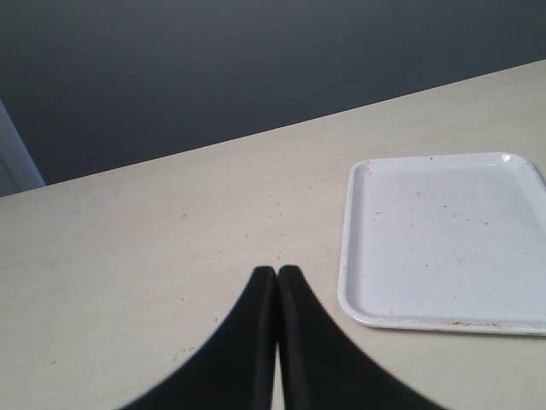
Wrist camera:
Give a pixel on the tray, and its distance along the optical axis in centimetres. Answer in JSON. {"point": [444, 239], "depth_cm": 40.7}
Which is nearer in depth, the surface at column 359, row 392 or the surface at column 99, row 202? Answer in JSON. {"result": "surface at column 359, row 392"}
